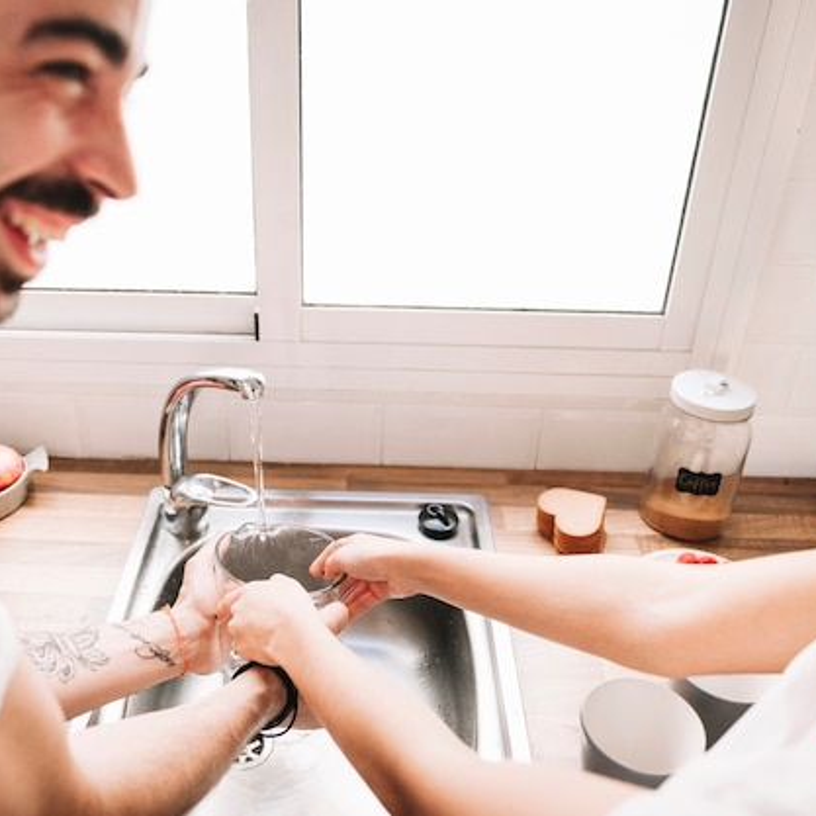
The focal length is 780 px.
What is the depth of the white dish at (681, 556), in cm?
96.0
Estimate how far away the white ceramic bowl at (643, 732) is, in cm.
77.0
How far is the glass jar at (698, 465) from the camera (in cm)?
111.4
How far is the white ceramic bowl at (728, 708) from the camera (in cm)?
81.2
